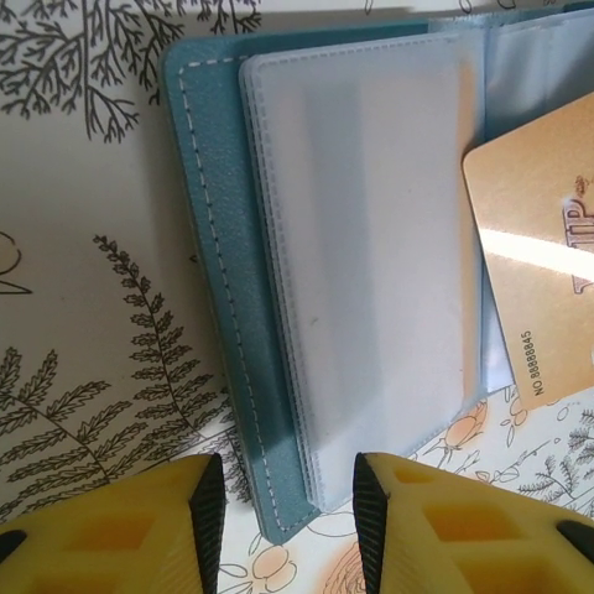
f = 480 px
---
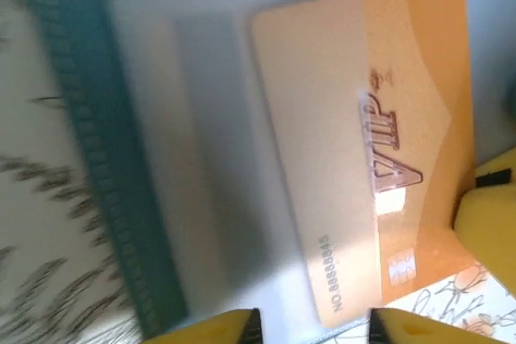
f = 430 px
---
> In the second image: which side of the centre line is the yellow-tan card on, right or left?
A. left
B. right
B. right
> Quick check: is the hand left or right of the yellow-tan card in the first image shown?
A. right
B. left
B. left
